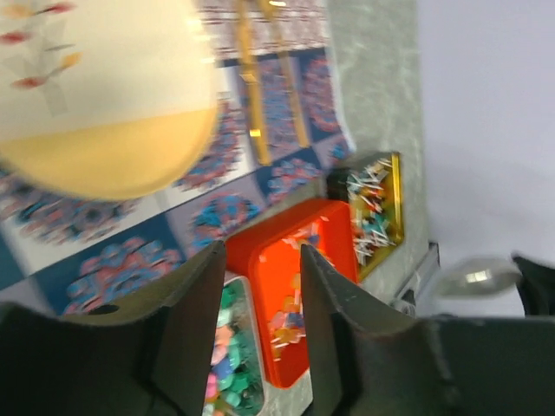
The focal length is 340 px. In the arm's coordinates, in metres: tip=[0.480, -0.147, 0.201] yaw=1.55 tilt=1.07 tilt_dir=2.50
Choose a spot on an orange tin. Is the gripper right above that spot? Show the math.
Orange tin: at (274, 237)
Where the gripper would land: (102, 216)
Offset right in the image ≈ 0.158 m
Offset up in the image ≈ -0.031 m
Image right, in the arm's axes = (cos(yaw), sin(yaw)) = (cos(1.55), sin(1.55)) = (0.021, 1.000)
Image up, in the arm's axes = (-sin(yaw), cos(yaw)) = (-1.000, 0.021)
Move = offset right * image right + offset up * image up = 0.158 * (0.021, 1.000) + (-0.031) * (-1.000, 0.021) = (0.034, 0.157) m
Target = tip + move = (0.480, -0.147) + (0.034, 0.157) = (0.514, 0.010) m
Distance to move = sqrt(0.034^2 + 0.157^2) = 0.161 m
Lined up (within 0.02 m)? 0.161 >= 0.02, so no
